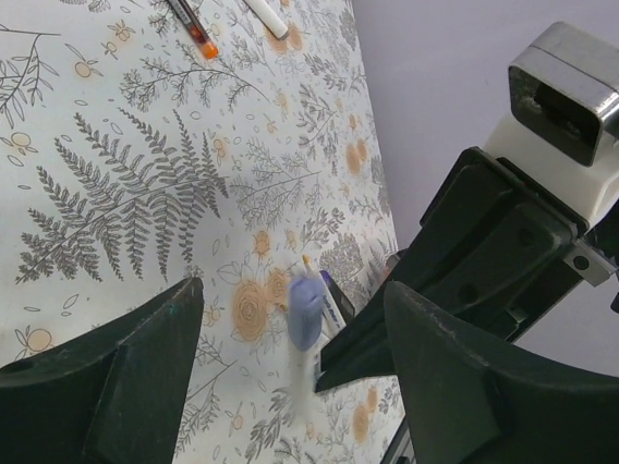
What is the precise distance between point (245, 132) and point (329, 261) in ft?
0.536

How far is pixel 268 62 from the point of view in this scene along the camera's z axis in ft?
1.281

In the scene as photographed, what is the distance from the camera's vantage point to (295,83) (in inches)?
16.96

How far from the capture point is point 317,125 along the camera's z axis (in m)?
0.461

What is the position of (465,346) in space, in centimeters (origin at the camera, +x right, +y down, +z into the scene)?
(3.2, 2.3, 8.8)

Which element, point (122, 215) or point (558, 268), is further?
point (122, 215)

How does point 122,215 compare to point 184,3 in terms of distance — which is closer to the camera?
point 122,215

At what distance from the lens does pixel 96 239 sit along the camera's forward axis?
21.5 cm

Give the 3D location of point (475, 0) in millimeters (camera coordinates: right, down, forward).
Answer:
(227, -316, 590)

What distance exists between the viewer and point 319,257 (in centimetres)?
42.1

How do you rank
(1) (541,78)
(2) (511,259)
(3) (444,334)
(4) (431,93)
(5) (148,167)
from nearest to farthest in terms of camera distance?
(3) (444,334)
(1) (541,78)
(2) (511,259)
(5) (148,167)
(4) (431,93)

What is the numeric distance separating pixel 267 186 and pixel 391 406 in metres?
0.340

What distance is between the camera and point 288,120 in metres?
0.406

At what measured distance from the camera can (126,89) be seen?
9.65 inches

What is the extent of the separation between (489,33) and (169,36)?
18.80 inches

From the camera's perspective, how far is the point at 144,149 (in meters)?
0.250

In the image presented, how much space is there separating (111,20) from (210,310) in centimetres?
18.5
